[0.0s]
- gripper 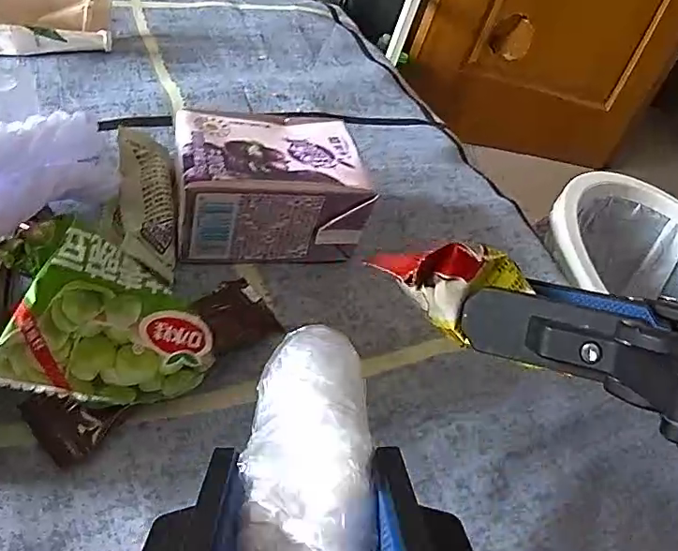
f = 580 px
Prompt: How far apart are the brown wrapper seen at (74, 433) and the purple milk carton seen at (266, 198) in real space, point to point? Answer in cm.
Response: 10.0

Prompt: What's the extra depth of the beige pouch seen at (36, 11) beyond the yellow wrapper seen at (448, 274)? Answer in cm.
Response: 12.3

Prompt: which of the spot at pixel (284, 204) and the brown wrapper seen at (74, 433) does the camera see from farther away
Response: spot at pixel (284, 204)

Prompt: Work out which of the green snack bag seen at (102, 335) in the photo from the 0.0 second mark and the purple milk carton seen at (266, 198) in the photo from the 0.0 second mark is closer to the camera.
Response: green snack bag

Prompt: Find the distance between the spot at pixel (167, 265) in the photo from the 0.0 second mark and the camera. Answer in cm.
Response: 20.3

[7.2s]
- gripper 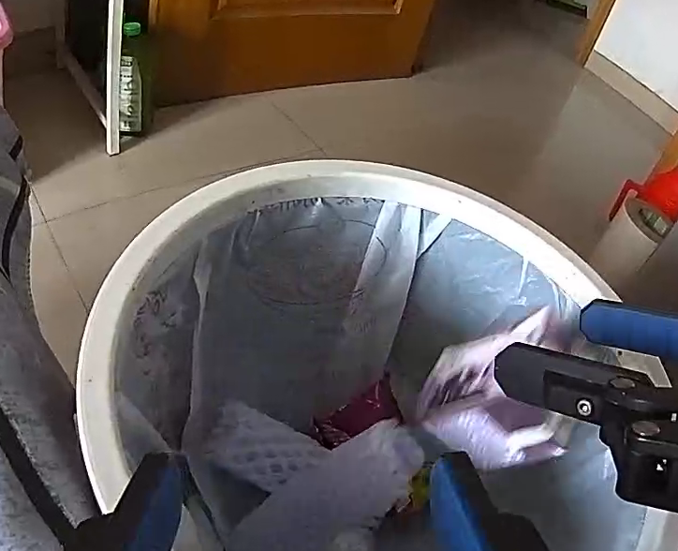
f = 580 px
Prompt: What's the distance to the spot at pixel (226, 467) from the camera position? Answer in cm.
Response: 28.2

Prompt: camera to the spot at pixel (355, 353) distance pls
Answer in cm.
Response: 33.1

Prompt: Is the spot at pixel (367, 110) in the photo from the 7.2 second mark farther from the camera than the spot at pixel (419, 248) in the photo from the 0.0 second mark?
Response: yes

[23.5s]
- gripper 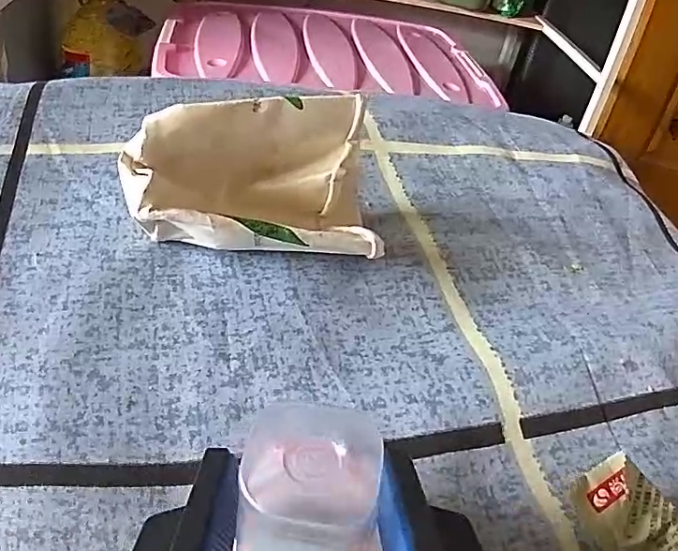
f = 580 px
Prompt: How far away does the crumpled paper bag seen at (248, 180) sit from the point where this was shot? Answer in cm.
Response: 19.9

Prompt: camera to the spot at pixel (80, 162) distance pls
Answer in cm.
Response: 23.0

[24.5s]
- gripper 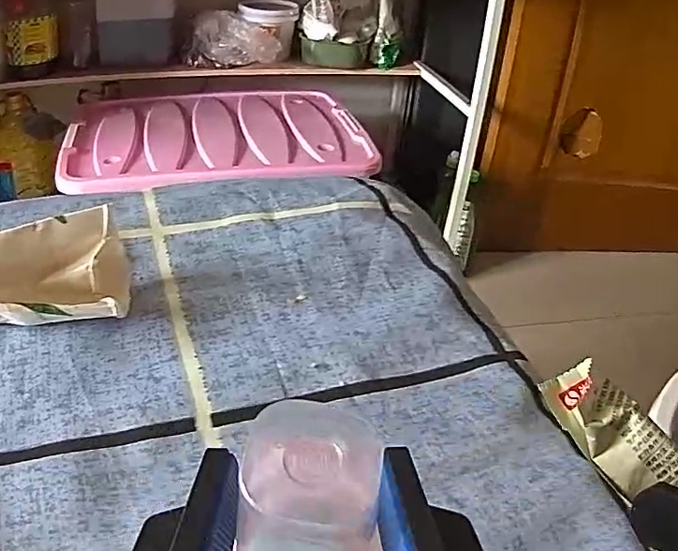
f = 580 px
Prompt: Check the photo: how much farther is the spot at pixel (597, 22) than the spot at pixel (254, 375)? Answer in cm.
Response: 78.8

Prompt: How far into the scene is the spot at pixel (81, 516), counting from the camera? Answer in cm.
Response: 19.7

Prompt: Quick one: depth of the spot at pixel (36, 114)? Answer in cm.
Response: 110.3

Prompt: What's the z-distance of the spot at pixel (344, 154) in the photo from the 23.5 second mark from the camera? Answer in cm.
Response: 21.0

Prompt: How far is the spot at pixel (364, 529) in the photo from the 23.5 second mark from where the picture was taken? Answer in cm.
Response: 12.3

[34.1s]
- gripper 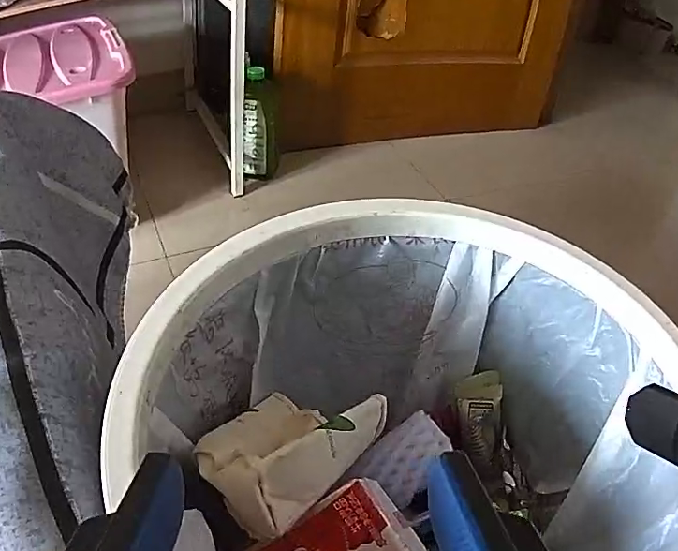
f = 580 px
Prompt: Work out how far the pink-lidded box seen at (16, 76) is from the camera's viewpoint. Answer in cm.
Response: 79.9

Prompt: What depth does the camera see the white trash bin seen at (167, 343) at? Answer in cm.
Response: 20.5

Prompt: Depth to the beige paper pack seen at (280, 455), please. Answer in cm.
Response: 21.4

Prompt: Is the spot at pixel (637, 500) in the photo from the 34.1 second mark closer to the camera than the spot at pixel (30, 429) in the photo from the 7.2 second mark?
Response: no

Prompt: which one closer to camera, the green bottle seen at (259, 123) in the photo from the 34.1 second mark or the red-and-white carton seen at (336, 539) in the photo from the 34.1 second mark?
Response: red-and-white carton

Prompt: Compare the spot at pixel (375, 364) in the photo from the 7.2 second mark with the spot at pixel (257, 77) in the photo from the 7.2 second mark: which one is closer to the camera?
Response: spot at pixel (375, 364) in the photo from the 7.2 second mark

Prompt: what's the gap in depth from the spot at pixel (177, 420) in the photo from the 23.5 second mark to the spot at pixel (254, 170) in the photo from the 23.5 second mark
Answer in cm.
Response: 4.6

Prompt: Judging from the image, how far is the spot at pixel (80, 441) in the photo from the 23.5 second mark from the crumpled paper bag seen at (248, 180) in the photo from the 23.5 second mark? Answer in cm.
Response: 10.5

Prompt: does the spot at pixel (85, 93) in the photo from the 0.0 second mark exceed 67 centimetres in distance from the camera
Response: no

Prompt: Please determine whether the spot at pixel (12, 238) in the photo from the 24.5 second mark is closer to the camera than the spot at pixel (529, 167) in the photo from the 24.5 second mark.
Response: yes

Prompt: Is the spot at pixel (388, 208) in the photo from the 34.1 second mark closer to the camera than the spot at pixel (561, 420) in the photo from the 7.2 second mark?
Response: no

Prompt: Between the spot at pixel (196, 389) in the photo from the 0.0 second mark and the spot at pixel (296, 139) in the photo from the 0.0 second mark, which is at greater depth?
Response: spot at pixel (296, 139) in the photo from the 0.0 second mark

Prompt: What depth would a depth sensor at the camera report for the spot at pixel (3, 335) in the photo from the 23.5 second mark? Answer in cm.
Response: 16.1

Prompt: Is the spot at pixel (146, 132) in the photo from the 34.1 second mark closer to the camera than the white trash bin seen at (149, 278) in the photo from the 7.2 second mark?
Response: no

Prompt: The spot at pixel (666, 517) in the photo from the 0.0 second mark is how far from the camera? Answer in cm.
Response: 19.2

